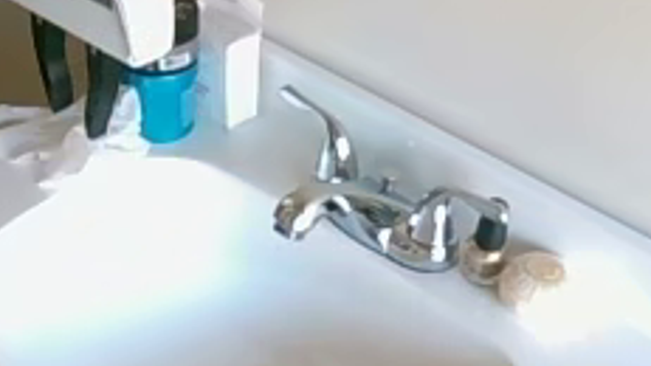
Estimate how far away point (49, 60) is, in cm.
92.4
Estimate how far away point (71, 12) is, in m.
0.86
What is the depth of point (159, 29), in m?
0.82
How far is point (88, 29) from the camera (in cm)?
84.8
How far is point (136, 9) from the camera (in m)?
0.80
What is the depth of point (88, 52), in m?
0.87
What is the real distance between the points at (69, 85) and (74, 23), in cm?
9.9
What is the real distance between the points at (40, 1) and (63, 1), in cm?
3.3
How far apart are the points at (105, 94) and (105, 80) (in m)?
0.01
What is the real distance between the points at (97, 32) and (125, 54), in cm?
3.5
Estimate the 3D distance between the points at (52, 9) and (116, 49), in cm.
8.3
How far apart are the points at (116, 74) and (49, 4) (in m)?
0.08
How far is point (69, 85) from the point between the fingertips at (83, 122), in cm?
3.5
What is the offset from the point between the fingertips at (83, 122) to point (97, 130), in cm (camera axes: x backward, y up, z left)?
3.0, -0.8, -1.6
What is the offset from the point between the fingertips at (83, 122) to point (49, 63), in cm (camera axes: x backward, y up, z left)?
1.6, 4.9, 2.6
